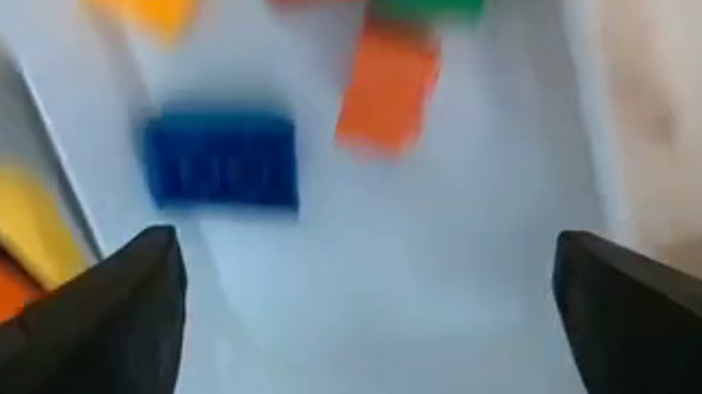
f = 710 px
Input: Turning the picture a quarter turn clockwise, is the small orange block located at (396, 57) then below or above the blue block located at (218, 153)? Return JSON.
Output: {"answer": "below"}
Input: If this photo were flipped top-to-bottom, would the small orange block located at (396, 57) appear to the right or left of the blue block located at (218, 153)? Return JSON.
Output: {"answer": "right"}
